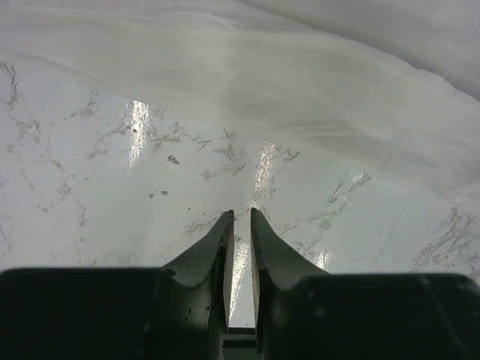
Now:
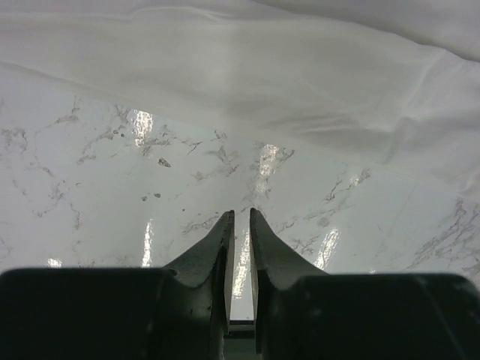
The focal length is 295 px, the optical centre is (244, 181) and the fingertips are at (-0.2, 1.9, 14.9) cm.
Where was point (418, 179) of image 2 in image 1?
[415, 185]
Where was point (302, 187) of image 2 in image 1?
[306, 189]
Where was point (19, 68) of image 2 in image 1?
[41, 61]
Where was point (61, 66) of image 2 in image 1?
[81, 60]
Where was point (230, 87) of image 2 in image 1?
[239, 89]
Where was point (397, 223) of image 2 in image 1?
[396, 227]
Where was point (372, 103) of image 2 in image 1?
[371, 112]
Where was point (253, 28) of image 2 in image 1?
[264, 38]
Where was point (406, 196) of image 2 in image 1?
[404, 201]
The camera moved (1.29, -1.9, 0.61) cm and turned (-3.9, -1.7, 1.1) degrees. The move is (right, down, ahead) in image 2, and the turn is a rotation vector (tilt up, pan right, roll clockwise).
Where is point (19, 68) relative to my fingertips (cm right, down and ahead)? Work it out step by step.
In image 1: (41, 61)
Lens distortion: small
Corrected for the turn = (41, 61) rotated by (3.9, 1.7, -1.1) degrees = (45, 44)
Shift in x = 45 - 19 = 26 px
Pixels from centre = 45 - 244 = -199 px
Depth = (focal length * move right - pixels from centre * move ahead) / shift = (295 * 1.29 - (-199) * 0.61) / 26 = (380.55 - (-121.39)) / 26 = 501.94 / 26 = 19.3 cm
Right of the camera ≈ -14.9 cm
Down from the camera ≈ -7.5 cm
From the fingertips = (right, down, depth) - fingertips = (-14.9, -7.5, 19.3) - (-0.2, 1.9, 14.9) = (-14.7, -9.4, 4.4) cm
Is that point where the fingertips would close? no
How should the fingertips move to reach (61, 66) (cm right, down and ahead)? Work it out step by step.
In image 1: (81, 60)
Lens distortion: small
Corrected for the turn = (81, 60) rotated by (3.9, 1.7, -1.1) degrees = (85, 41)
Shift in y = 41 - 66 = -25 px
Pixels from centre = 41 - 181 = -140 px
Depth = (focal length * move down - pixels from centre * move ahead) / shift = (295 * (-1.9) - (-140) * 0.61) / (-25) = (-560.5 - (-85.4)) / (-25) = -475.1 / (-25) = 19.0 cm
Right of the camera = (x - centre x) * depth / focal length = (61 - 244) * 19.0 / 295 = -11.8 cm
Down from the camera = (y - centre y) * depth / focal length = (66 - 181) * 19.0 / 295 = -7.4 cm
From the fingertips = (right, down, depth) - fingertips = (-11.8, -7.4, 19.0) - (-0.2, 1.9, 14.9) = (-11.6, -9.3, 4.1) cm
Is that point where the fingertips would close? no
